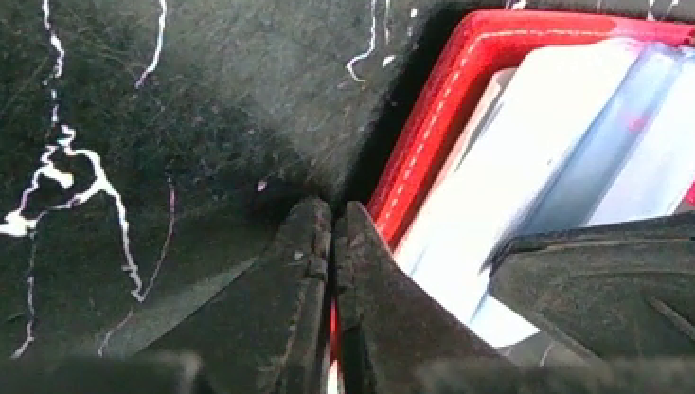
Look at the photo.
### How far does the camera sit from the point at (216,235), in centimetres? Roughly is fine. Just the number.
14

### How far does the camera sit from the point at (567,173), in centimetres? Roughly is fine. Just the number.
20

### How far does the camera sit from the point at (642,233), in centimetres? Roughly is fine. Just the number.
19

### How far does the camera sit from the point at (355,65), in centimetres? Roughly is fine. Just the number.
13

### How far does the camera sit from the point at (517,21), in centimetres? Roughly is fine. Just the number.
15

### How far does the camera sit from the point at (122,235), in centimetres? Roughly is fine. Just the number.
12

